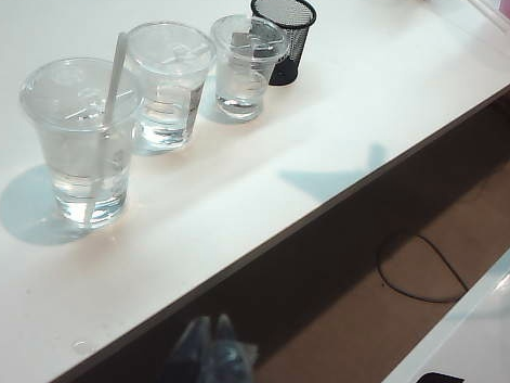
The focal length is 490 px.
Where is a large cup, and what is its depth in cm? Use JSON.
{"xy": [64, 93], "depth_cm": 40.5}
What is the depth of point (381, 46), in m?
0.849
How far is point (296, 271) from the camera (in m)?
1.377
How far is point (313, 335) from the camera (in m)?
1.255
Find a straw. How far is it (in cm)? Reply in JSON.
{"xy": [97, 158], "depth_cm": 43.2}
